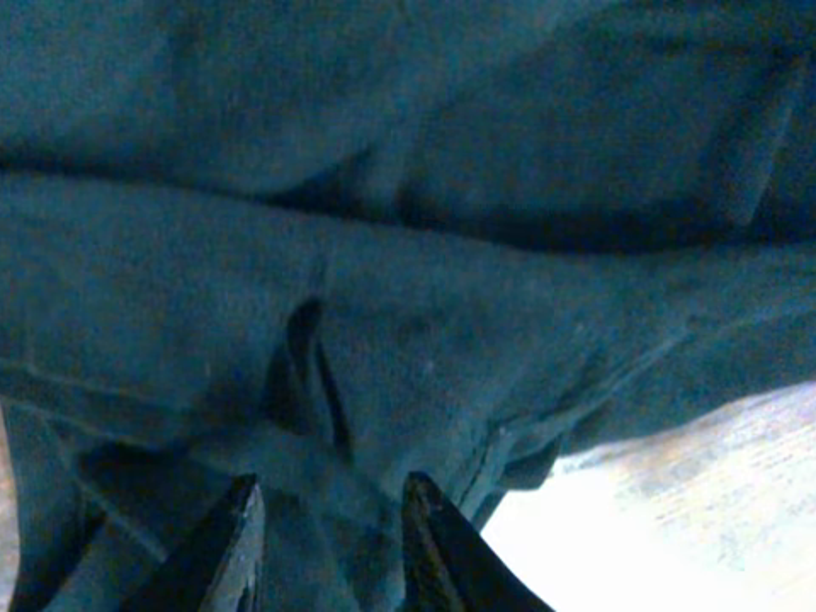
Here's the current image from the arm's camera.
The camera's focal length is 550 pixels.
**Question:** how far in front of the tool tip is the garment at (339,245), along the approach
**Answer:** 45 mm

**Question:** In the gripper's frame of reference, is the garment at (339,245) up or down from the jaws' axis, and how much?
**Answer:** Up: 31 mm

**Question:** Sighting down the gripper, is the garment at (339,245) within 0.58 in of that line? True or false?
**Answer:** False

